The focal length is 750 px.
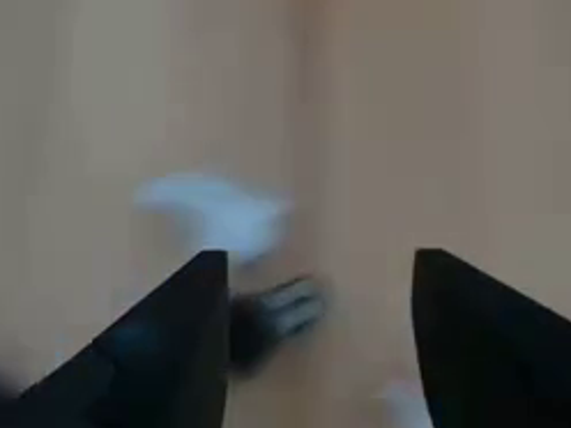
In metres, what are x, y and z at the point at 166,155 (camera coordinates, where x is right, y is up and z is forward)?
(-0.029, 0.014, 0.180)

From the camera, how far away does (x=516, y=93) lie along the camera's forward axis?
19.0 cm

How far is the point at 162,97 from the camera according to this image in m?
0.182

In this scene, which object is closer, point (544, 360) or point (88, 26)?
point (544, 360)

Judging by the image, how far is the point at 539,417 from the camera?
7.1 centimetres

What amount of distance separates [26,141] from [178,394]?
0.124m

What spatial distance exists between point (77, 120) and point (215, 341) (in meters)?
0.107

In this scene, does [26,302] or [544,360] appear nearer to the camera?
[544,360]

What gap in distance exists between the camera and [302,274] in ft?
0.579

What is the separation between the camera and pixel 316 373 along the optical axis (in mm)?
173

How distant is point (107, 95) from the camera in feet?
0.594

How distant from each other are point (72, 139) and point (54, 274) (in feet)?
0.108

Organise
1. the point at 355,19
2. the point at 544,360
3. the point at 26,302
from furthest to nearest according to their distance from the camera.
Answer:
the point at 355,19
the point at 26,302
the point at 544,360

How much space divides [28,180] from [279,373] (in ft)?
0.242

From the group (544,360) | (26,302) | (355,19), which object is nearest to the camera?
(544,360)

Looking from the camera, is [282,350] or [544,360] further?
[282,350]

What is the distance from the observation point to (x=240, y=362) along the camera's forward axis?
0.170m

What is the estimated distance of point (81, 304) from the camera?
17.1cm

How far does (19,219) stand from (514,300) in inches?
4.83

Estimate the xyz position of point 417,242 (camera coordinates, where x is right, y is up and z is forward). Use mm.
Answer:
(31, -7, 181)

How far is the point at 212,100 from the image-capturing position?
18.3 centimetres

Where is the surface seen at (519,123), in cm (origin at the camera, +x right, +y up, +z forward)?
(5.8, 2.3, 18.9)

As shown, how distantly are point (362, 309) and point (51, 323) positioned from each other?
0.071 meters
